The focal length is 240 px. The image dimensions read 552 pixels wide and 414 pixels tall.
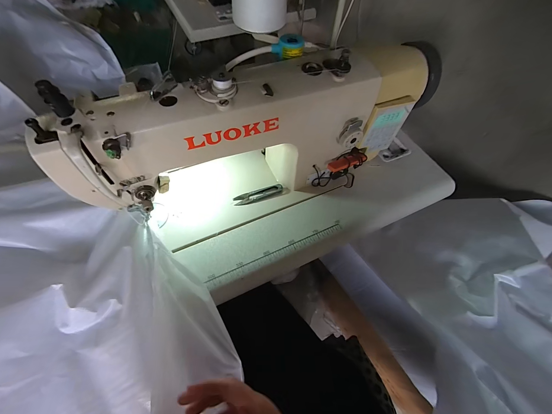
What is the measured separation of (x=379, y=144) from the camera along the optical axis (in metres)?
0.469

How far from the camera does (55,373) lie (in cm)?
30.3

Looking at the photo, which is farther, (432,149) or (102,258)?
(432,149)

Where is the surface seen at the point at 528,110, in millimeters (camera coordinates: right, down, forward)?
(595, -228, 556)

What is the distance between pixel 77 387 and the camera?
0.980 ft

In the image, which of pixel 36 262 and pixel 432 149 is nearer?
pixel 36 262

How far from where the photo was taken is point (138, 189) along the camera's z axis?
12.76 inches

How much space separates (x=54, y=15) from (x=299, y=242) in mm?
1493

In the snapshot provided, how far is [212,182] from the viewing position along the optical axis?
522mm

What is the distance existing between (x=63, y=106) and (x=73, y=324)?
0.931 feet

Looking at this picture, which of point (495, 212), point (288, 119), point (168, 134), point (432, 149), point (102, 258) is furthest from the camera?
point (432, 149)

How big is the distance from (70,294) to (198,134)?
0.286 metres

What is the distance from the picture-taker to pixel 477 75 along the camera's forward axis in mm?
643

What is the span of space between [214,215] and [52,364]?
0.300 meters

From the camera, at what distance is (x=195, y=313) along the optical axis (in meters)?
0.365

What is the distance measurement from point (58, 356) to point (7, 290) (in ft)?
0.356

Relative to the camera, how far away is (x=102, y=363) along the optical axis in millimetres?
307

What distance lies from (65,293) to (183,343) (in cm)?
17.6

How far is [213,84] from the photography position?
29.1 centimetres

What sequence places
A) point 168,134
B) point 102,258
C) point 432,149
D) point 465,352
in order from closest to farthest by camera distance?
point 168,134
point 102,258
point 465,352
point 432,149

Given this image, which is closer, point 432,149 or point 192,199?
point 192,199

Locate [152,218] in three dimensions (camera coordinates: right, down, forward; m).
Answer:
(-0.231, 0.022, 0.439)

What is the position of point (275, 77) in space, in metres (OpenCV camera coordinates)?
(-0.001, -0.175, 0.319)
